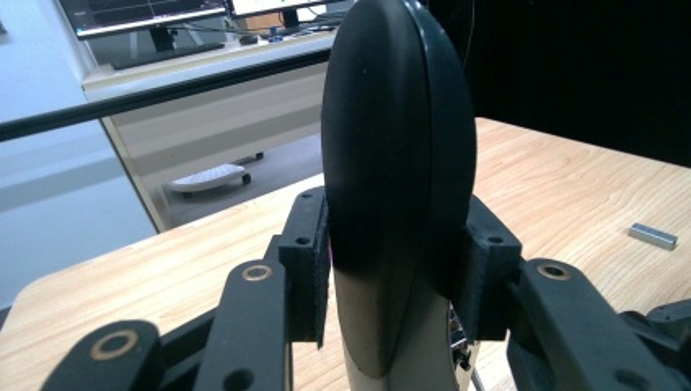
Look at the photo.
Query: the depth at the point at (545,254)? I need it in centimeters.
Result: Approx. 36.0 cm.
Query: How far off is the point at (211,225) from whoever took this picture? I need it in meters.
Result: Approx. 0.515 m.
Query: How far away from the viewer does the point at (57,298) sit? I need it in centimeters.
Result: Approx. 41.9 cm.
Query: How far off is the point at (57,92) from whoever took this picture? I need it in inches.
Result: Approx. 43.3 in.
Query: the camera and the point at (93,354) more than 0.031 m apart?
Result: Yes.
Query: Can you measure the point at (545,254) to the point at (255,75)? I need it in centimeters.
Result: Approx. 100.6 cm.
